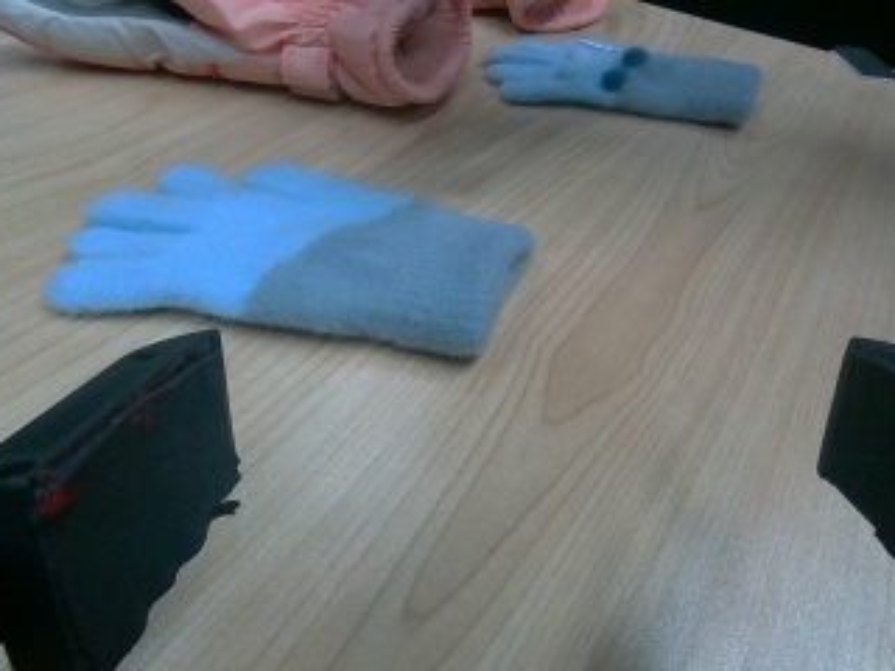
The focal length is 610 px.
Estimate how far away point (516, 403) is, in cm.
15.8
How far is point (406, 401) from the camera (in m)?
0.156
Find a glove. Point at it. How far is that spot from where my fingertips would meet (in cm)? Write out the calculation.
Where the fingertips would meet: at (521, 376), depth ~ 11.4 cm
Glove: at (297, 250), depth ~ 18.0 cm
Forward = object depth - fingertip depth = 18.0 - 11.4 = 6.6 cm
Right of the fingertips ~ -6.1 cm
Down from the fingertips ~ -3.3 cm
Straight-line distance = sqrt(forward**2 + right**2 + down**2) = sqrt(6.6**2 + (-6.1)**2 + (-3.3)**2) = 9.6 cm
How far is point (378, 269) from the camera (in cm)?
17.4
